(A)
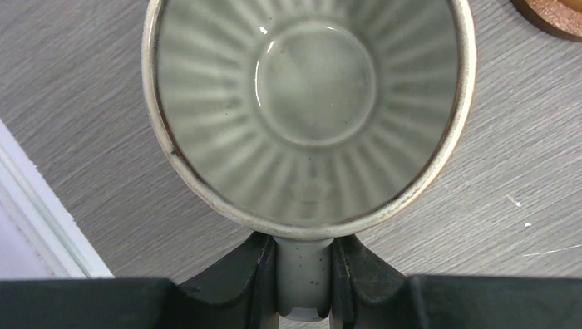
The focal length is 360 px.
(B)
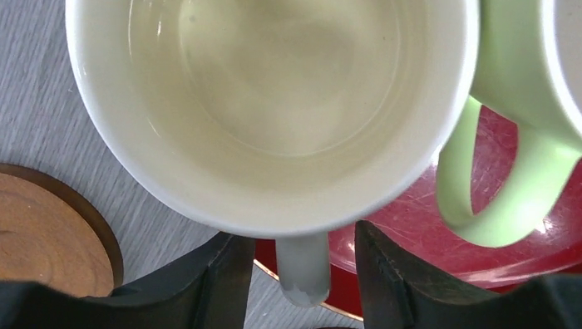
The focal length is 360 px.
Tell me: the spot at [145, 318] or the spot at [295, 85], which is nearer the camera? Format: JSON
{"value": "spot at [145, 318]"}
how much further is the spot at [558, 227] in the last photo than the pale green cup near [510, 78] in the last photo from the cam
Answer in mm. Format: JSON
{"value_mm": 109}
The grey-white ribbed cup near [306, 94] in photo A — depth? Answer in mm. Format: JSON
{"value_mm": 148}
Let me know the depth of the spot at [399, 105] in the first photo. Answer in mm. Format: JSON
{"value_mm": 128}
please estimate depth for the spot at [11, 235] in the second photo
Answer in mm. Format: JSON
{"value_mm": 193}
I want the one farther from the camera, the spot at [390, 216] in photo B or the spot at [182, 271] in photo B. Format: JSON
{"value": "spot at [390, 216] in photo B"}
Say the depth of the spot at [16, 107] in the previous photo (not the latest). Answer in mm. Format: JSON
{"value_mm": 230}
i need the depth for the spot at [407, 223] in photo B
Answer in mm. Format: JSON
{"value_mm": 187}
